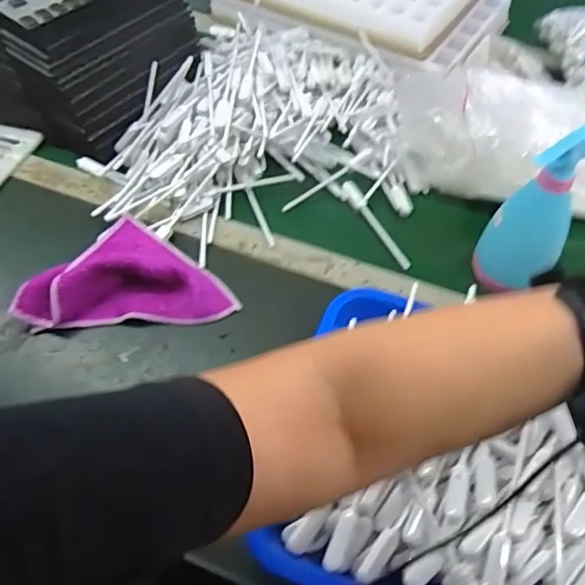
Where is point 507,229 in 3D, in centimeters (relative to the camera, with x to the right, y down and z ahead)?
(21.8, -6.4, 52.4)

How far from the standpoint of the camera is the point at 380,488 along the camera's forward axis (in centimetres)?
41.7

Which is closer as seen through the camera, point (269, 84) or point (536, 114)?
point (536, 114)

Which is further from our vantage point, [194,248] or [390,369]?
[194,248]

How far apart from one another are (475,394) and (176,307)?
35.5cm

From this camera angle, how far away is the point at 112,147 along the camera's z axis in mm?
673

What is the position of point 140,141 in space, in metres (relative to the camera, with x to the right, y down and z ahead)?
(-0.181, -0.182, 0.662)

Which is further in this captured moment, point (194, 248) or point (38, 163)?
point (38, 163)

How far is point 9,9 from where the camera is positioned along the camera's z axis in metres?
0.558

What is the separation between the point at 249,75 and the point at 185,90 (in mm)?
82

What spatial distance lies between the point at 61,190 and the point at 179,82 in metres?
0.196

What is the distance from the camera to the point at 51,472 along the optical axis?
0.235m

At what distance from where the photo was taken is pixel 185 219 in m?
0.627

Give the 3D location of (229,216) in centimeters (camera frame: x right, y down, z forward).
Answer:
(-7.4, -9.1, 64.7)

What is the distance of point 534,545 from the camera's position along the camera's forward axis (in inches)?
15.56

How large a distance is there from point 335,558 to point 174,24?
0.612 m

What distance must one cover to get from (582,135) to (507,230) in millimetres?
111

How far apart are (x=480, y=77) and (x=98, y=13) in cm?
41.6

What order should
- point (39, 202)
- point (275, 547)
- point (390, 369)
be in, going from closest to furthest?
point (390, 369)
point (275, 547)
point (39, 202)

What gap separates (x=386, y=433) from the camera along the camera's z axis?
0.878ft

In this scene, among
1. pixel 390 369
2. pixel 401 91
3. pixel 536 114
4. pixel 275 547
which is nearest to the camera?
pixel 390 369

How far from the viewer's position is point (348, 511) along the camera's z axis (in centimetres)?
41.0

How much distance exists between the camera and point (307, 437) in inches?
10.13
